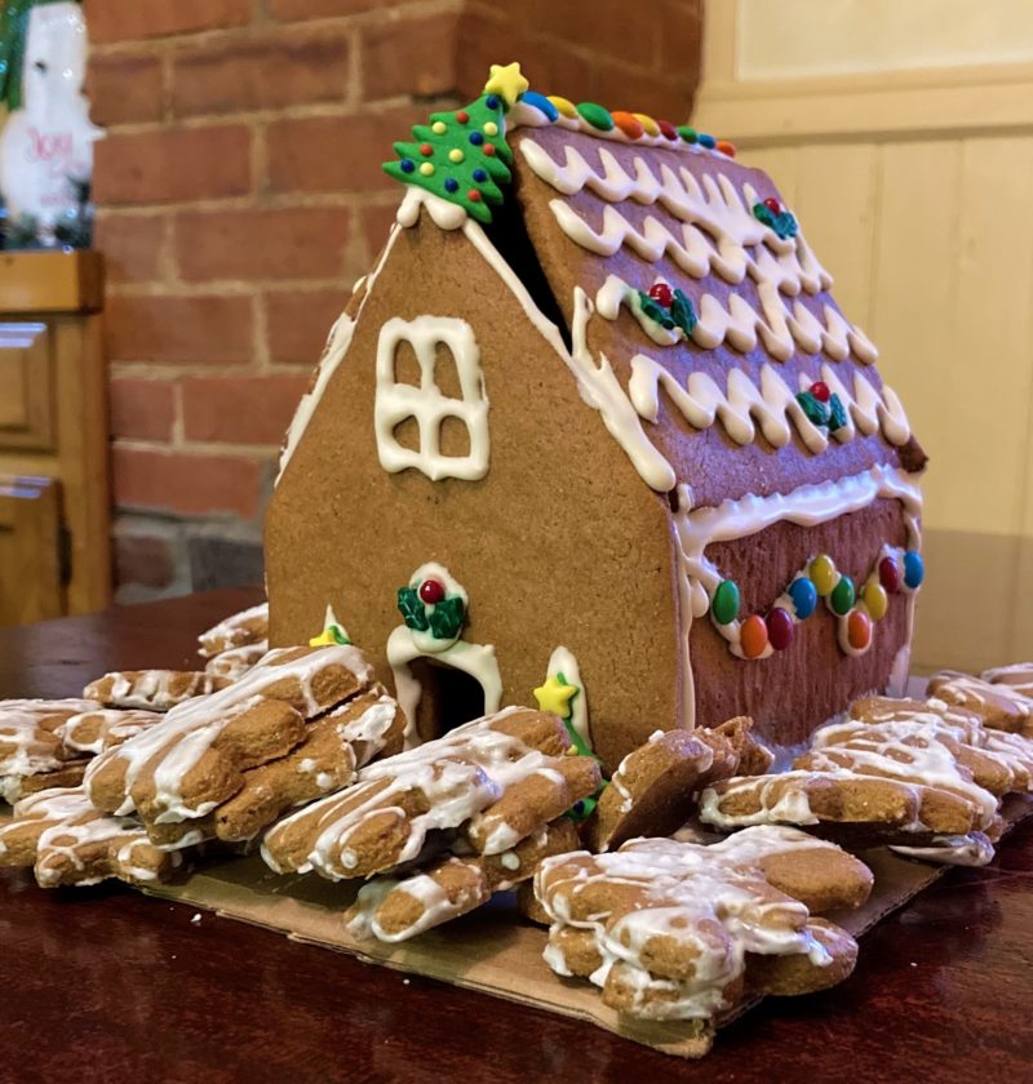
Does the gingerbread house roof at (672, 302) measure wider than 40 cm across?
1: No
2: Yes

1

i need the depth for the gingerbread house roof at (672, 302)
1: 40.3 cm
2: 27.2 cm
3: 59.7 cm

3

